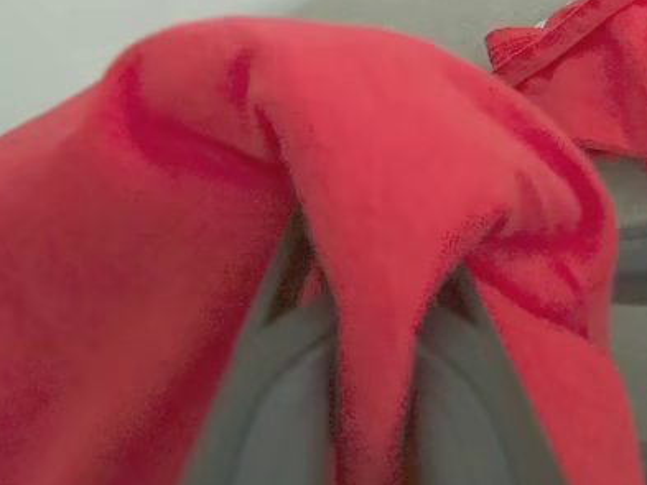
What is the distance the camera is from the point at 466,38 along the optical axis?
551mm

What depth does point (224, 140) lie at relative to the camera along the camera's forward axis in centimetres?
10.3

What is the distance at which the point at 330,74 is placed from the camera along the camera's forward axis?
3.84 inches

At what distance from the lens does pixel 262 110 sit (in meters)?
0.097

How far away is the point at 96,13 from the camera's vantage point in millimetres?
580

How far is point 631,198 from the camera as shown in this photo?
0.444 meters

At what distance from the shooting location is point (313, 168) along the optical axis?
9.0 centimetres

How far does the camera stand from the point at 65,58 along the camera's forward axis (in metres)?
0.579
